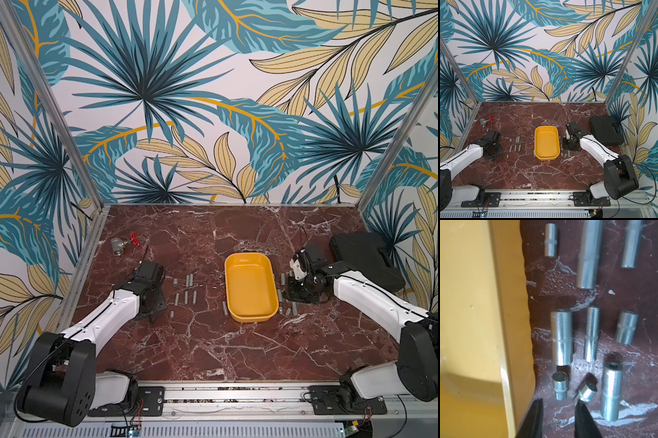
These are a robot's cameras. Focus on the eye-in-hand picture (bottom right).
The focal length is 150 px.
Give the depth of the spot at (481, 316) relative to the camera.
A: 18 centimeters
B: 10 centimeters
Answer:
A
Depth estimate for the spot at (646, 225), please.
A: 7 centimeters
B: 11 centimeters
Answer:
B
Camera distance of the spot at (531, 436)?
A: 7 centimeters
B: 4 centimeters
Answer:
A
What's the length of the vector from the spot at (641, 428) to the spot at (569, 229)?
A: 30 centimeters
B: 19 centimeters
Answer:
B
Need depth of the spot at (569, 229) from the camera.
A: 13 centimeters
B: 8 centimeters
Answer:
A
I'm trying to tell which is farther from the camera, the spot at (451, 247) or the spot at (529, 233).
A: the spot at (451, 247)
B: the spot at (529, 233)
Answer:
A
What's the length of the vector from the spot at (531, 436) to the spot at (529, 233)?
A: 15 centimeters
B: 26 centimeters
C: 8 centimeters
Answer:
A
